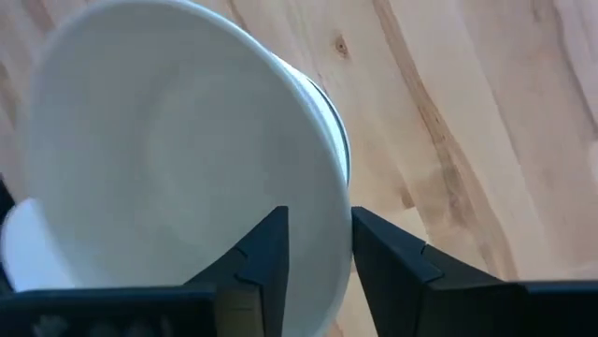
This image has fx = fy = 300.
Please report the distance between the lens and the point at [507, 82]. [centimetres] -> approx. 24cm
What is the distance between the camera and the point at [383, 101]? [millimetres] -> approx. 264mm
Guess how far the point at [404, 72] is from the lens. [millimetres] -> approx. 255mm
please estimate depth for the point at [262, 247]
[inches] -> approx. 3in
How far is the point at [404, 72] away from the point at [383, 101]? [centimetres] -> approx. 3cm
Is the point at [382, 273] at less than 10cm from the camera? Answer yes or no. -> yes
